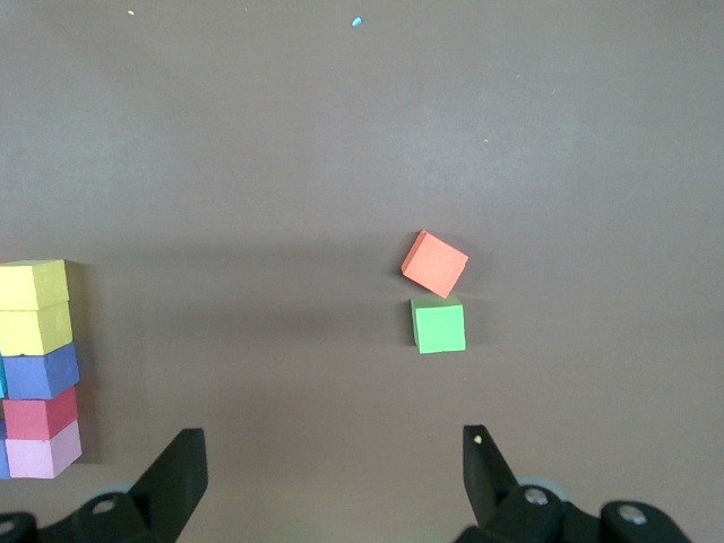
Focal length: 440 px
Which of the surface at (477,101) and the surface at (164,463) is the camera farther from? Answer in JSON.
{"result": "surface at (477,101)"}
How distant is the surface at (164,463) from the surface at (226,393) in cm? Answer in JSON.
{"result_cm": 55.1}
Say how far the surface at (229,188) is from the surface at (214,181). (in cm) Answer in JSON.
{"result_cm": 2.2}
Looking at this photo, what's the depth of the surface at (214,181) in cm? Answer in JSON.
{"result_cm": 58.6}
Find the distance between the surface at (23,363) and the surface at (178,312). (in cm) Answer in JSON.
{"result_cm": 20.6}
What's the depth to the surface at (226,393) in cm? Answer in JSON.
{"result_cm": 64.0}
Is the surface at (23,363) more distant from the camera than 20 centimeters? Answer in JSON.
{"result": true}
